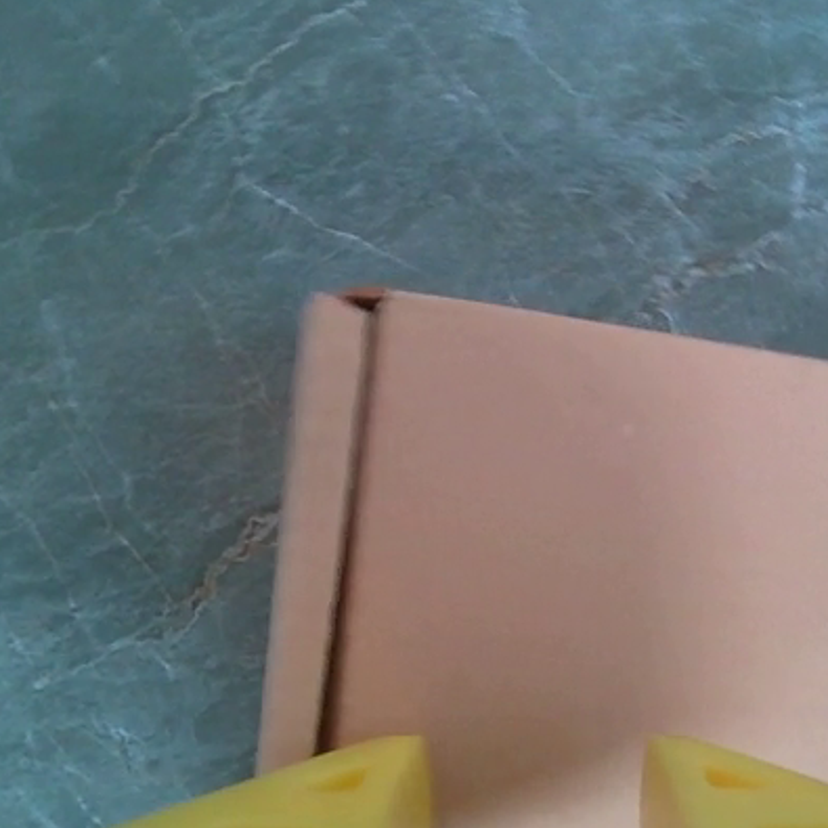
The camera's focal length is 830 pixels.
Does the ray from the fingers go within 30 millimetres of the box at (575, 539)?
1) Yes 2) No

1) Yes

